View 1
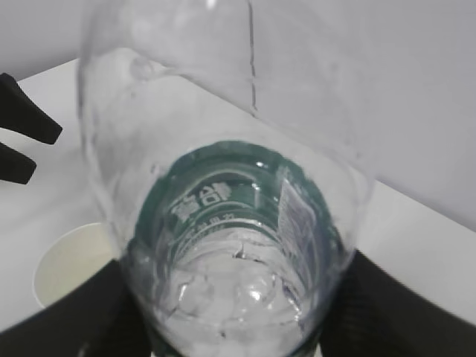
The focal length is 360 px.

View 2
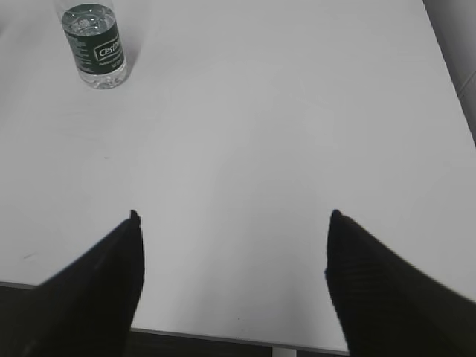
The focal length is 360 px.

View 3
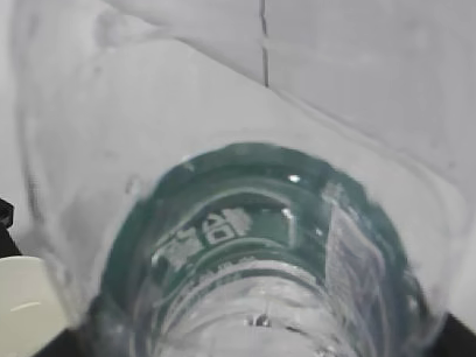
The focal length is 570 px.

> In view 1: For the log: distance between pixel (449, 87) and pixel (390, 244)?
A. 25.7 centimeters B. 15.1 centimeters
B.
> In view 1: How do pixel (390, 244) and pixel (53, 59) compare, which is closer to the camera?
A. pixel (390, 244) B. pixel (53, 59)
A.
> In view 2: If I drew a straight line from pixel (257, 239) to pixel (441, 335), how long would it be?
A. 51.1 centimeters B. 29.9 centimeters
B.
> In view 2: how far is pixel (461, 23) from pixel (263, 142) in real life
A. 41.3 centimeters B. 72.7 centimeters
A.
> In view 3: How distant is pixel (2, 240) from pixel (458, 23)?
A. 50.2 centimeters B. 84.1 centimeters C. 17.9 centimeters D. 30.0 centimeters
D.
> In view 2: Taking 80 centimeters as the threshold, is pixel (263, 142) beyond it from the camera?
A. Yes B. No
B.
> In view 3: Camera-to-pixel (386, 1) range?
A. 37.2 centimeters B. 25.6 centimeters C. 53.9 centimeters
A.
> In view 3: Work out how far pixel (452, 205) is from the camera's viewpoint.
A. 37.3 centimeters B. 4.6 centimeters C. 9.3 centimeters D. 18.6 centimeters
A.
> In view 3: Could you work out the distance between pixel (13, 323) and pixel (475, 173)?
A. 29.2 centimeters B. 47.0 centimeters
A.
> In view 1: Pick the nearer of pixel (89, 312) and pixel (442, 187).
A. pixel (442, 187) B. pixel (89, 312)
B.
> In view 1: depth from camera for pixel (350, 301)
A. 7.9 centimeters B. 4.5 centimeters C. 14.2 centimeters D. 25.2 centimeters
A.
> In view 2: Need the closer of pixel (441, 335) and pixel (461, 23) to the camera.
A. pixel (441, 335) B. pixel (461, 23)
A.
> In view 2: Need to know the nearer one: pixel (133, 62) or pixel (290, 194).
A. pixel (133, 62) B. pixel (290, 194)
B.
